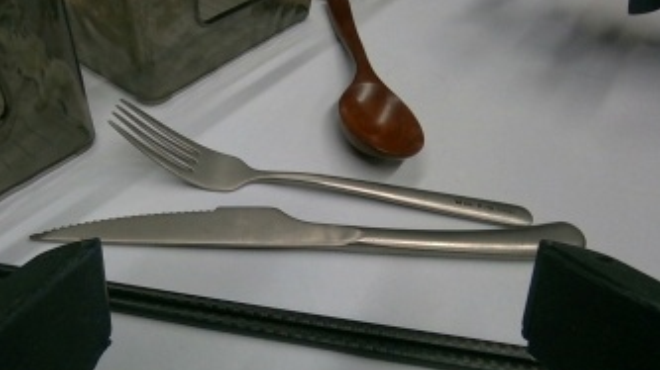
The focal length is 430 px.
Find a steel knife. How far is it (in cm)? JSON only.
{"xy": [234, 228], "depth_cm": 17.7}
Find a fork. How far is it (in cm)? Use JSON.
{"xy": [209, 169], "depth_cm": 19.5}
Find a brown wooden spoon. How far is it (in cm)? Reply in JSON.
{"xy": [381, 125], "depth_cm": 20.9}
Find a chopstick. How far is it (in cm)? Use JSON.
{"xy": [462, 355], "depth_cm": 15.5}
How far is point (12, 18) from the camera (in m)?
0.14
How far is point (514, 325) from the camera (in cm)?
16.7
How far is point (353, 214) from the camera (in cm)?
19.2
